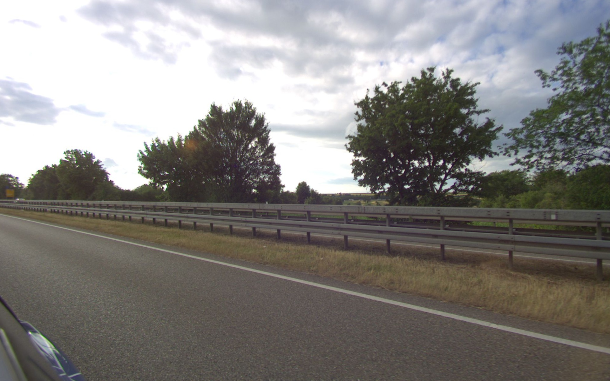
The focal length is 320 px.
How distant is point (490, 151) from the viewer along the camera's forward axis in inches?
790

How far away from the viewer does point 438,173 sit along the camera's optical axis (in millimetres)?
19239

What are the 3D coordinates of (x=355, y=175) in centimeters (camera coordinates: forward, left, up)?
(2429, -419, 102)

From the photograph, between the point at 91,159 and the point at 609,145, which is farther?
the point at 91,159

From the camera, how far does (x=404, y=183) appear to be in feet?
72.4

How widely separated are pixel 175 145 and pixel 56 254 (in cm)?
3142

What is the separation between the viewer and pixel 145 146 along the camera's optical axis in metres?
37.7

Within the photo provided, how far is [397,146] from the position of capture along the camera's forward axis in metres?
19.3

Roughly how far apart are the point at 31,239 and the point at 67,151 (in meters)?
63.5

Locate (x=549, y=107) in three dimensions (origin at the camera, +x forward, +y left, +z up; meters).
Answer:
(16.27, -12.77, 4.07)

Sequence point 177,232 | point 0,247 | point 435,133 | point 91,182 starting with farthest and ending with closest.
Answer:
point 91,182 → point 435,133 → point 177,232 → point 0,247

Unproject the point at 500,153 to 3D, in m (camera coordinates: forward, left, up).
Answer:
(19.71, -12.45, 2.17)

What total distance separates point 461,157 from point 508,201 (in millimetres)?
71448

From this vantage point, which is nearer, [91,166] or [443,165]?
[443,165]

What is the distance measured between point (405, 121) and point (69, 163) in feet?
219

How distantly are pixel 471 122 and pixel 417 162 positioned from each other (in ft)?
14.8

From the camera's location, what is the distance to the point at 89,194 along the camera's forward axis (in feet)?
194

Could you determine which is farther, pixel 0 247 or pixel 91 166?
pixel 91 166

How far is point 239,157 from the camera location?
97.9ft

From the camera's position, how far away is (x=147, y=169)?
38096 mm

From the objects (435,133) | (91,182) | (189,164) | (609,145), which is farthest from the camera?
(91,182)

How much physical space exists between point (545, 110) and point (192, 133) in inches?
1169

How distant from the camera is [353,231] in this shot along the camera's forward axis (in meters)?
8.41
